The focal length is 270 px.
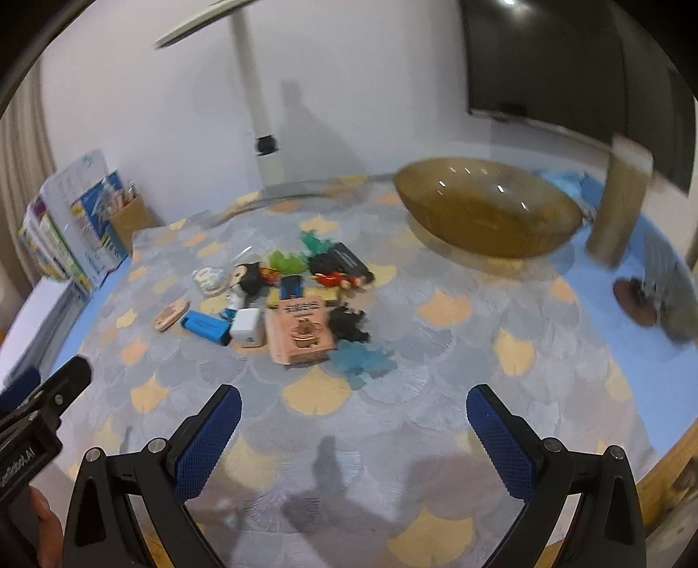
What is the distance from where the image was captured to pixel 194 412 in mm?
211

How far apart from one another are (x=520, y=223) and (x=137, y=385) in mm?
571

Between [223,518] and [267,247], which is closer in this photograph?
[223,518]

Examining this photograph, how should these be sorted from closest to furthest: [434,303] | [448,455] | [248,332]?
1. [448,455]
2. [248,332]
3. [434,303]

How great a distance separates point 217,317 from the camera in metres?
0.293

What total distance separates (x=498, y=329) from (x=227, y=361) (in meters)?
0.271

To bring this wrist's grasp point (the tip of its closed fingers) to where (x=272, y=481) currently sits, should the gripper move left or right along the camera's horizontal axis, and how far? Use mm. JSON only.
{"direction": "left", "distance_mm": 61}

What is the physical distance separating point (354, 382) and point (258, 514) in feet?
0.449

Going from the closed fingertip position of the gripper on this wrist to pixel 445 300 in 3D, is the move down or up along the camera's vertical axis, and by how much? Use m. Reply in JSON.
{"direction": "up", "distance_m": 0.043}

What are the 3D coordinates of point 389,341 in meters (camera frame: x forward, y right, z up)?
(0.243, 0.034, -0.031)

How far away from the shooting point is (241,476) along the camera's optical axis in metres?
0.170

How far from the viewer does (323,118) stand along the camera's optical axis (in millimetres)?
410

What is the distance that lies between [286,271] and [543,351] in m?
0.300

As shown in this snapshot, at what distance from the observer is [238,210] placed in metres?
0.437

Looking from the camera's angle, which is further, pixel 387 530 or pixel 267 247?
pixel 267 247

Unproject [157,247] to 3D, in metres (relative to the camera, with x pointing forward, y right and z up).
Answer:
(0.459, -0.416, 0.128)

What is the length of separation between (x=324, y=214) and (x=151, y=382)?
1.140 ft

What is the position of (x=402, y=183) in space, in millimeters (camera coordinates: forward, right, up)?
(342, 70, 172)

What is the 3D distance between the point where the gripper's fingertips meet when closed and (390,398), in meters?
0.090

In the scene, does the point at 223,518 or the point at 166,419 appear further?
the point at 166,419

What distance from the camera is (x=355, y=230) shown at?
379 millimetres

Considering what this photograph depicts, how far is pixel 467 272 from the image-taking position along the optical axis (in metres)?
0.291

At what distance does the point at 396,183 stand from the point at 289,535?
15.22 inches

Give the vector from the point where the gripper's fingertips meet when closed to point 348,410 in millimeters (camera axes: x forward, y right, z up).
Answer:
(74, -3, -45)

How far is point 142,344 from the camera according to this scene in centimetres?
27.9

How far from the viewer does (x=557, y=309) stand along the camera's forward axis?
0.777 feet

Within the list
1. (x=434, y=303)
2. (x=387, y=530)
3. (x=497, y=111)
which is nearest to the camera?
(x=387, y=530)
